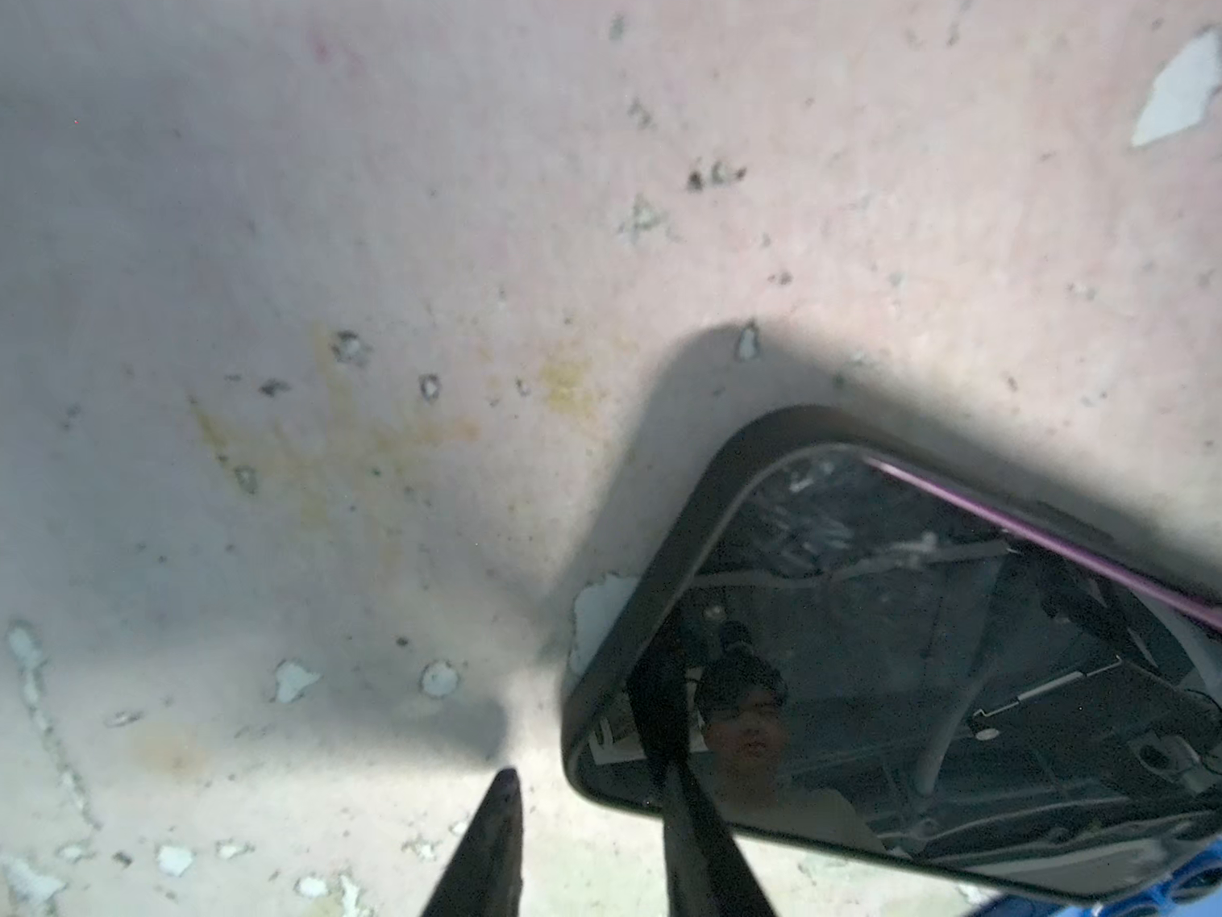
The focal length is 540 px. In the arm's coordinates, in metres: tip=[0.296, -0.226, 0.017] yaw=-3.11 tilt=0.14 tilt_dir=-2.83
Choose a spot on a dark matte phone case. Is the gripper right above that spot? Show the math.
Dark matte phone case: at (695, 532)
Going straight down, the gripper lands at: (583, 788)
Error right in the image ~ 0.017 m
Error up in the image ~ 0.044 m
Image right, in the arm's axes = (cos(yaw), sin(yaw)) = (cos(-3.11), sin(-3.11)) = (-1.000, -0.032)
Image up, in the arm's axes = (-sin(yaw), cos(yaw)) = (0.032, -1.000)
Move = error right * image right + error up * image up = 0.017 * (-1.000, -0.032) + 0.044 * (0.032, -1.000) = (-0.016, -0.045) m
New position = tip + move = (0.296, -0.226) + (-0.016, -0.045) = (0.280, -0.271) m
Distance to move = sqrt((-0.016)**2 + (-0.045)**2) = 0.048 m
Lined up (within 0.02 m)? 0.048 >= 0.02, so no
